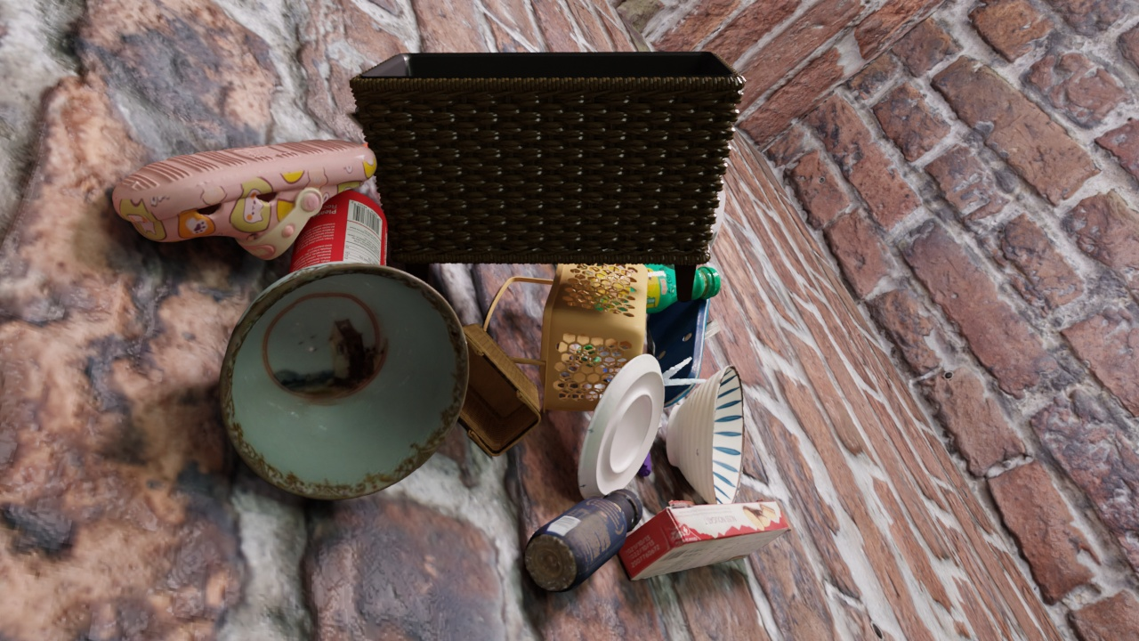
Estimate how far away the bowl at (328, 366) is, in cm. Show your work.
Edges: (219, 377), (468, 377)
True span ≈ 16.9 cm
Span in the image = 468 - 219 = 249 px
Focal length ≈ 820 px
Distance = focal length · true span / span in the image = 820 · 16.9 / 249 = 55.7 cm
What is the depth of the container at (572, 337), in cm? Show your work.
Edges: (483, 329), (646, 329)
True span ≈ 17.5 cm
Span in the image = 646 - 483 = 163 px
Distance = focal length · true span / span in the image = 820 · 17.5 / 163 = 88.0 cm
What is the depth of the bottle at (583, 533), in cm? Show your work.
Edges: (531, 577), (640, 499)
True span ≈ 11.8 cm
Span in the image = √((640 - 531)² + (577 - 499)²) = 134 px
Distance = focal length · true span / span in the image = 820 · 11.8 / 134 = 72.2 cm
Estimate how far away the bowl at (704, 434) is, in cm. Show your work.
Edges: (726, 366), (726, 503)
True span ≈ 16.5 cm
Span in the image = 503 - 366 = 137 px
Distance = focal length · true span / span in the image = 820 · 16.5 / 137 = 98.8 cm
